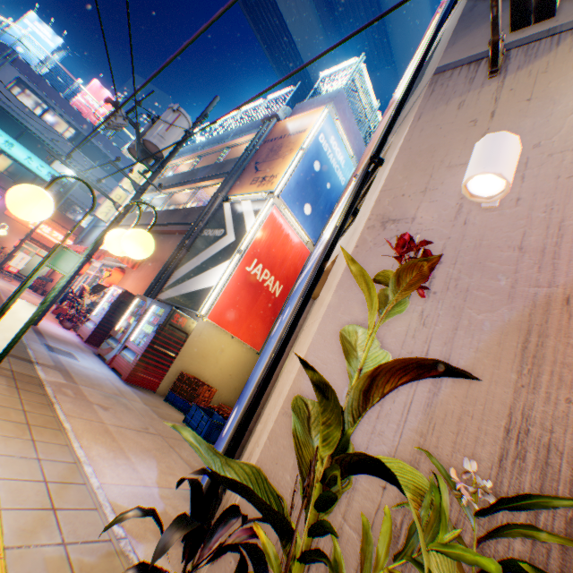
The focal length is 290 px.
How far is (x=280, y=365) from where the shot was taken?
5.25 meters

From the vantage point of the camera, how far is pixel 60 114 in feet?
88.6

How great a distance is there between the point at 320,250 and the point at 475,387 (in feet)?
7.61

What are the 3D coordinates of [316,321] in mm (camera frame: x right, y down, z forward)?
(281, 331, 2680)

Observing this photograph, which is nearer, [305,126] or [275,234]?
[275,234]

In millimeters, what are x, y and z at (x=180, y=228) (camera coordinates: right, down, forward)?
(-4603, -2505, 12430)

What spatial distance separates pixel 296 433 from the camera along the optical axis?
5.09 ft

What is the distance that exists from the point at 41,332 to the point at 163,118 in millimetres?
7170

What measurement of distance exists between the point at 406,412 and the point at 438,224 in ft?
5.05

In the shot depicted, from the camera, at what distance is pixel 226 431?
133 inches

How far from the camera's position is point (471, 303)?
1.93 metres

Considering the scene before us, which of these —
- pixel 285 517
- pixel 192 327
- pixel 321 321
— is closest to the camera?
pixel 285 517

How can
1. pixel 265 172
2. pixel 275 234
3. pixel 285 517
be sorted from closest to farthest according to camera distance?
pixel 285 517 → pixel 275 234 → pixel 265 172

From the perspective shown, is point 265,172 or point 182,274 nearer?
point 182,274

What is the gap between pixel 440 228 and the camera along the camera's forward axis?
238 centimetres

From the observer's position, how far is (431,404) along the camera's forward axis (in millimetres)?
1745

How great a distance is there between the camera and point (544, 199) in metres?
2.05

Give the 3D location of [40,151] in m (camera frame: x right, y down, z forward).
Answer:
(-22.95, -12.58, 26.75)

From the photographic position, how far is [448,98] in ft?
10.6

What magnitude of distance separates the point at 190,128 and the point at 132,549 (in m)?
10.8

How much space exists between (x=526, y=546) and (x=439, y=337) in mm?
1039

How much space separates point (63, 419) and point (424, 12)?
82.2ft
